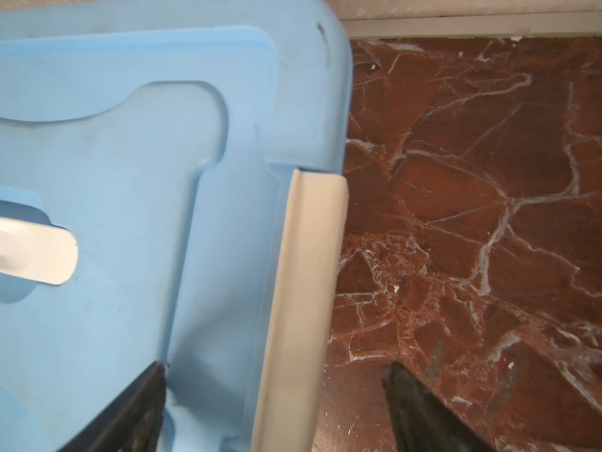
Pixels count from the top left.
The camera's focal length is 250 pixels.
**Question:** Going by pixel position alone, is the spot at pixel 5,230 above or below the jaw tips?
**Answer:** above

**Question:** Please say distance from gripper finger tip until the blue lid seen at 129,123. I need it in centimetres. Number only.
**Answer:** 11.8

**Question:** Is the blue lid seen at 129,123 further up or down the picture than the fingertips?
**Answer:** up

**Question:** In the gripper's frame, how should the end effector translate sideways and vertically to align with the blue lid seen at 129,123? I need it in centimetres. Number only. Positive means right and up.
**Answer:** (-6.4, 7.5)

